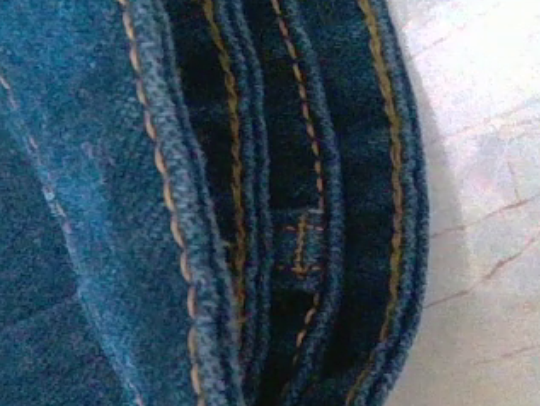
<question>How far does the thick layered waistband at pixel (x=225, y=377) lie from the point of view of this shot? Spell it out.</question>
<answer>eight centimetres</answer>
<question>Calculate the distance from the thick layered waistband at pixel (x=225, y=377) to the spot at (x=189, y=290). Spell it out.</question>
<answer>one centimetre</answer>
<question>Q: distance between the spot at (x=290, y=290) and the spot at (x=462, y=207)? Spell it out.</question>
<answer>three centimetres</answer>
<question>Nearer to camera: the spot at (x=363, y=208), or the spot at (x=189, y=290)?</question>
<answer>the spot at (x=189, y=290)</answer>
